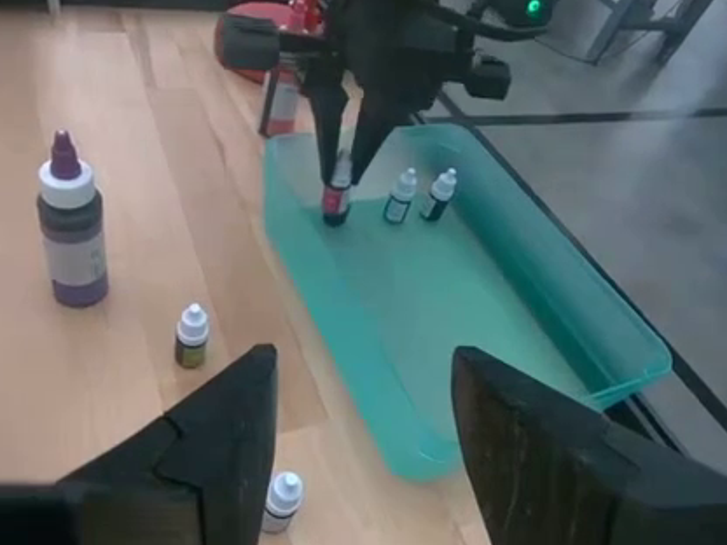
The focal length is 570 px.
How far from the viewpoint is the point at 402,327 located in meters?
0.412

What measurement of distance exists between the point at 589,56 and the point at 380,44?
330.0 cm

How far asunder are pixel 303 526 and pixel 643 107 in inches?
123.65

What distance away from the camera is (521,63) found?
2945 mm

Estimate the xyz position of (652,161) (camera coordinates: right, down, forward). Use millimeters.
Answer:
(1230, -474, 2581)

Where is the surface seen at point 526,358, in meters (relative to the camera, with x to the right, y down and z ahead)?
(0.116, 0.063, 0.424)

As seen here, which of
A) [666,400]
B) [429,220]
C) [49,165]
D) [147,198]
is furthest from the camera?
[666,400]

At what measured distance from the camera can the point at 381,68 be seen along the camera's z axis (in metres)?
0.304

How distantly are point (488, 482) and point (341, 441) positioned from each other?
258mm

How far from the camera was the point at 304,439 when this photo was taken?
1.084ft

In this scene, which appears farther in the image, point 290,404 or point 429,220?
point 429,220

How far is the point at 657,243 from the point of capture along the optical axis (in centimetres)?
215.6

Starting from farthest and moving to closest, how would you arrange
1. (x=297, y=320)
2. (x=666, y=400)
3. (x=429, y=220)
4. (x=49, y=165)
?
(x=666, y=400) > (x=429, y=220) > (x=297, y=320) > (x=49, y=165)

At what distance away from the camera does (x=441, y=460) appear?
294 millimetres

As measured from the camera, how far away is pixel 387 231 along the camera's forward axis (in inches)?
18.79

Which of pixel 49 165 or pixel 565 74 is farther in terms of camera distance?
pixel 565 74

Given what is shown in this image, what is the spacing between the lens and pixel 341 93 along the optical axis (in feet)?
1.160

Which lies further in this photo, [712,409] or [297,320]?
[712,409]

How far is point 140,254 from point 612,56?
11.444 feet

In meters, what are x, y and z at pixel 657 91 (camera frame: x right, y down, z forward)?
(1.515, -0.936, 3.129)

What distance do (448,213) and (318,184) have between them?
0.127 m

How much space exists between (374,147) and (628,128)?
269.6 cm

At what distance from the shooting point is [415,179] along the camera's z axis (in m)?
0.463
